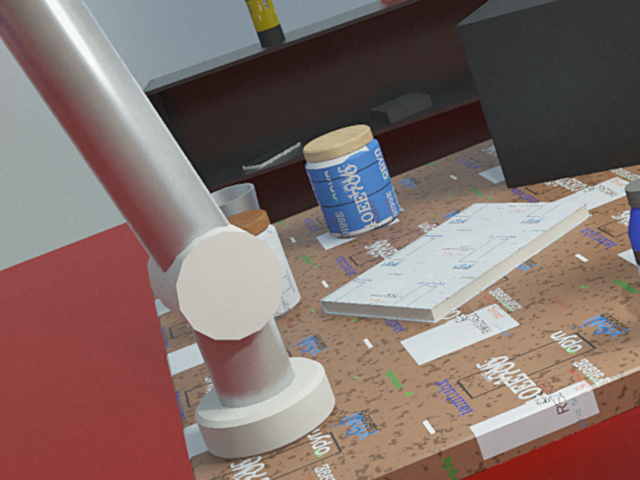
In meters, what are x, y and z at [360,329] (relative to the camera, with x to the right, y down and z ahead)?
(0.037, 0.083, 1.211)

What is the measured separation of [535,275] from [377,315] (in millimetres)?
151

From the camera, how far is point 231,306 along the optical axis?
995 millimetres

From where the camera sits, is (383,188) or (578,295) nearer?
(578,295)

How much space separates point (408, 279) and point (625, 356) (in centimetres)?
31.8

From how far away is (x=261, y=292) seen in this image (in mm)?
1002

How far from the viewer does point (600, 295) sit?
1.094 m

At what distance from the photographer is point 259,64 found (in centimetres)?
322.3

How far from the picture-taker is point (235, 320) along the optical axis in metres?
0.998

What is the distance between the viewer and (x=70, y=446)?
3.377 metres

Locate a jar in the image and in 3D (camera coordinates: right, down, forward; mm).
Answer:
[351, 182], at (35, -64, 1465)

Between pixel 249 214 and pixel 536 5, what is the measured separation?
0.372 meters

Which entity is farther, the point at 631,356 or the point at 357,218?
the point at 357,218

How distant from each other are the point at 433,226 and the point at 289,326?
23.5cm

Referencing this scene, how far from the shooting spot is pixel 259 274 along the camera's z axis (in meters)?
0.999

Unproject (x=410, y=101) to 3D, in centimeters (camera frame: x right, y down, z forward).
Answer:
(21.5, -32.9, 311.7)

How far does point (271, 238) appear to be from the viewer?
1303mm

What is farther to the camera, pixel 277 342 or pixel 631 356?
pixel 277 342
